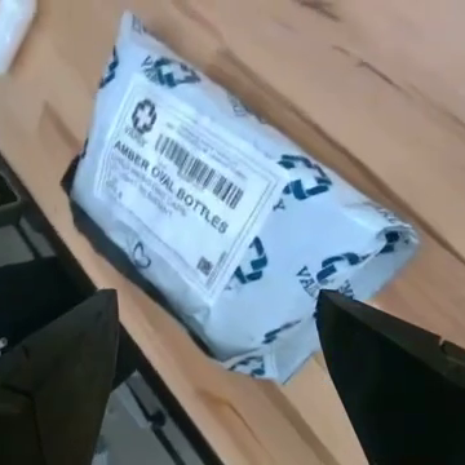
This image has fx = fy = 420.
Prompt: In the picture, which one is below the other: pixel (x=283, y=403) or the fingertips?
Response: pixel (x=283, y=403)

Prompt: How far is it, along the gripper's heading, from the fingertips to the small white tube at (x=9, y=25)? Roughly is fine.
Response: ~24 centimetres

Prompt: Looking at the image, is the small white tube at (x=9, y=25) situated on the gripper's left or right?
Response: left

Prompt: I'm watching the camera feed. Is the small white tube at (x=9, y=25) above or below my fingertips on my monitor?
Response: above

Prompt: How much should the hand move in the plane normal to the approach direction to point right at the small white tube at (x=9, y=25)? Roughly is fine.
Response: 14 centimetres left, then 9 centimetres up

